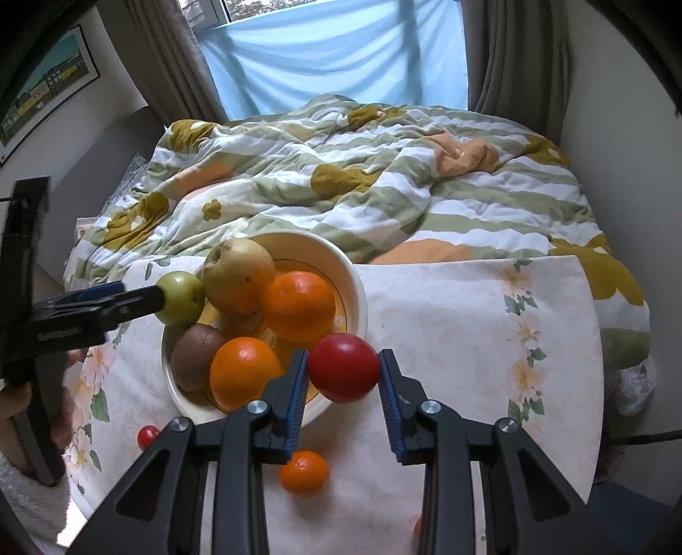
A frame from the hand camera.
How far into the scene is the brown kiwi, counting from the camera, in centimetres? Answer: 18.9 cm
Determine whether the red tomato at (344, 366) is wider than 5.1 cm. Reply YES or NO. Answer: NO
How far off is the small green fruit at (183, 291) from whoever took this picture, in centimetres? Answer: 19.8 cm
How far from the brown kiwi at (195, 349) is the small green fruit at (183, 291), in centimetres? Answer: 5.2 cm
